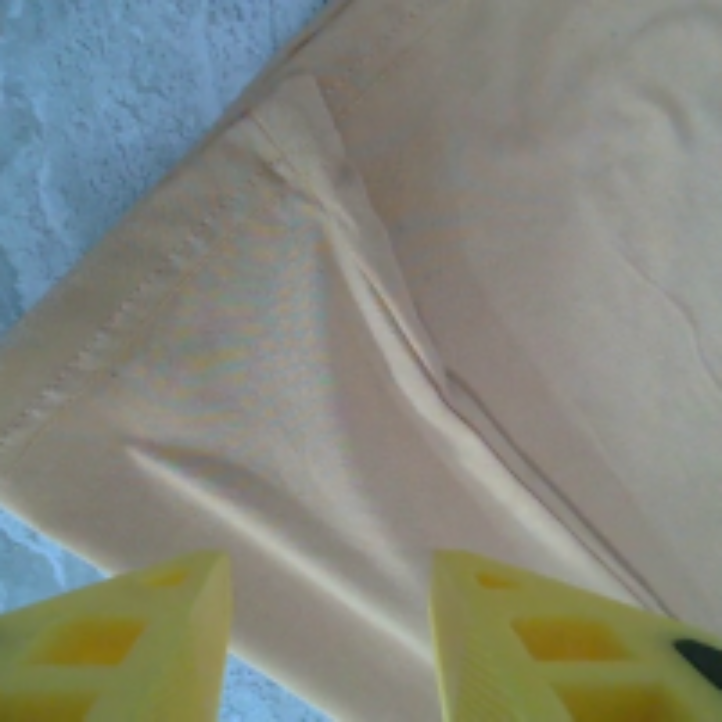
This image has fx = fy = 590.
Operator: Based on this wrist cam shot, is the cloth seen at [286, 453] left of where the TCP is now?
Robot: yep
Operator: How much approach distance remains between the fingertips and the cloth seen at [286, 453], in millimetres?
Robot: approximately 60mm
